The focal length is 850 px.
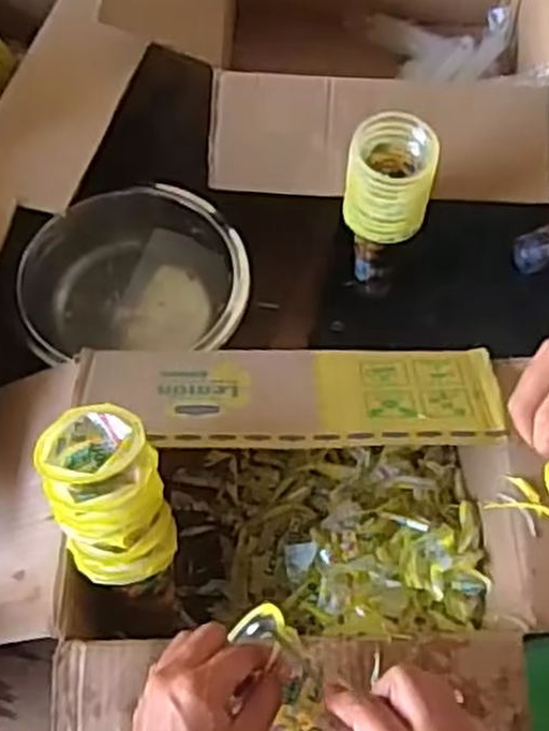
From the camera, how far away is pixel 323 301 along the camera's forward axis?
91.1cm

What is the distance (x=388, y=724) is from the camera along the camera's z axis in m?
0.415

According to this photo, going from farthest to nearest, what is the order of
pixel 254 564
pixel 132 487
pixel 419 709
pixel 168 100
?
pixel 168 100 → pixel 254 564 → pixel 132 487 → pixel 419 709

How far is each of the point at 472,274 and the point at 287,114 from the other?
242 millimetres

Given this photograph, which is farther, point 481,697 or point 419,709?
point 481,697

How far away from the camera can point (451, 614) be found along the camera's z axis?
666 mm

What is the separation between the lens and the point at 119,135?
3.205 ft

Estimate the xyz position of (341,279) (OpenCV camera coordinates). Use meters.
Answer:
(0.072, -0.089, 0.922)

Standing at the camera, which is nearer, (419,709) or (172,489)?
(419,709)

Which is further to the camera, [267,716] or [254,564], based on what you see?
[254,564]

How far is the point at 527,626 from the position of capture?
0.599 meters

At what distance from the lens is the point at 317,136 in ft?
2.803

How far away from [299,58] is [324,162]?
11.57 inches

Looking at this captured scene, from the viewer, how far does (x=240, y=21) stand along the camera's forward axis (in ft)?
3.488

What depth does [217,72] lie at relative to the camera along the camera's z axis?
0.865 m

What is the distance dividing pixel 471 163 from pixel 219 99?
0.251 metres

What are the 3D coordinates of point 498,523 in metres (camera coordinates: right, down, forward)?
(0.177, 0.126, 0.658)

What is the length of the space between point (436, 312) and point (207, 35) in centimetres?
35.4

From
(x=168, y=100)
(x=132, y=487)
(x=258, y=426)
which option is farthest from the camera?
(x=168, y=100)

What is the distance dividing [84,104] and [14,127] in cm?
6.7

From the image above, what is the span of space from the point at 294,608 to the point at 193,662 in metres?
0.241

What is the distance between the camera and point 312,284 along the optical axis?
920mm

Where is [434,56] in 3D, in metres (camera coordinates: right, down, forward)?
(0.181, -0.342, 1.005)
